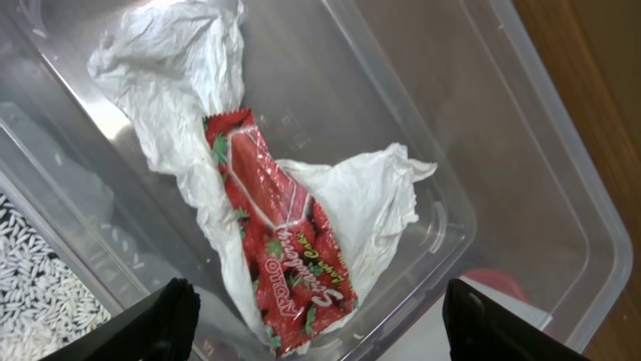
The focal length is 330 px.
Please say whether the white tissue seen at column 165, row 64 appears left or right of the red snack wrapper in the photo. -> Left.
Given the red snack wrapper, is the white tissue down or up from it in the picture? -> Up.
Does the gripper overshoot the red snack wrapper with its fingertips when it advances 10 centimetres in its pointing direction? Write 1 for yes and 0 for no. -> 1
